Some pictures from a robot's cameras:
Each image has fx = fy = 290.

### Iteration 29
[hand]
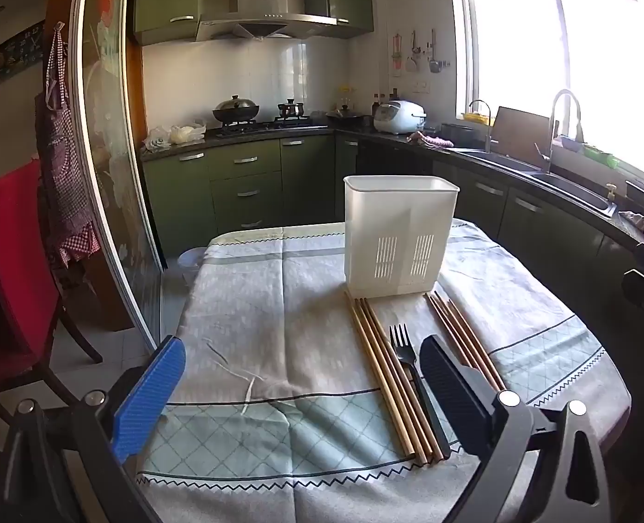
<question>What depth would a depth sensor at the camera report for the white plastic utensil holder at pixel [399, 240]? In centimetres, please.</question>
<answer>around 35 cm</answer>

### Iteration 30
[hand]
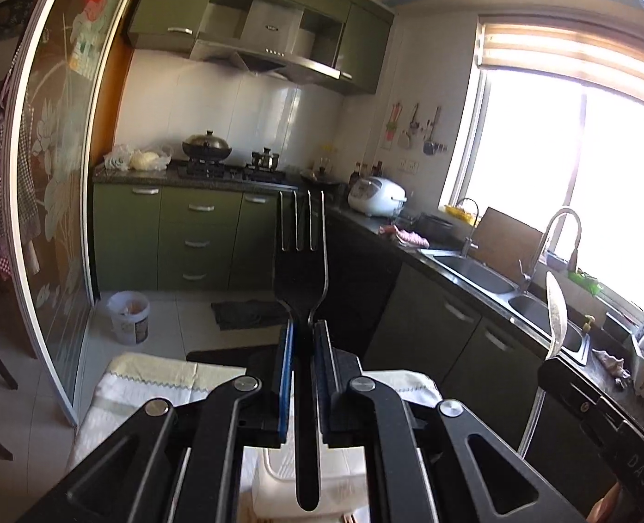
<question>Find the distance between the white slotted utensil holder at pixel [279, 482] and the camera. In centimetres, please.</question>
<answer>around 16 cm</answer>
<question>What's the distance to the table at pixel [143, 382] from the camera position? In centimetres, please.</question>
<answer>around 34 cm</answer>
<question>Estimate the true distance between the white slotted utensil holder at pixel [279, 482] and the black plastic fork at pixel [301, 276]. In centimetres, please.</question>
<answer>around 15 cm</answer>
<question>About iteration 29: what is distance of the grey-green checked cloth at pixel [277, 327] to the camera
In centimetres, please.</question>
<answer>around 35 cm</answer>
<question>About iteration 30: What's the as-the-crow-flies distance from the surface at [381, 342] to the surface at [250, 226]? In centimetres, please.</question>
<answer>around 101 cm</answer>
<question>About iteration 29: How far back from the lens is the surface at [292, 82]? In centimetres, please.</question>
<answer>around 199 cm</answer>
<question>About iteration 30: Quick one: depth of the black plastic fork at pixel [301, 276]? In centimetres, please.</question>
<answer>around 13 cm</answer>
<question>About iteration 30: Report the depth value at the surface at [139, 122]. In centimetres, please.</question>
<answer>around 146 cm</answer>
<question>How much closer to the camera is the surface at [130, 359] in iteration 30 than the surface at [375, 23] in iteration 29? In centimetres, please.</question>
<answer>128 cm</answer>
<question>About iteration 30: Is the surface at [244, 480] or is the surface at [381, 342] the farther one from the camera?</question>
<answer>the surface at [381, 342]</answer>
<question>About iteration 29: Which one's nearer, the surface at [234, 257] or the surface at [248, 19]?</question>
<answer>the surface at [234, 257]</answer>
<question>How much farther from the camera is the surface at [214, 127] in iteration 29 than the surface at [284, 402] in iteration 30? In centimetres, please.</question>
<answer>182 cm</answer>
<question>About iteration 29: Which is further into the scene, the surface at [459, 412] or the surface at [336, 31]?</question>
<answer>the surface at [336, 31]</answer>
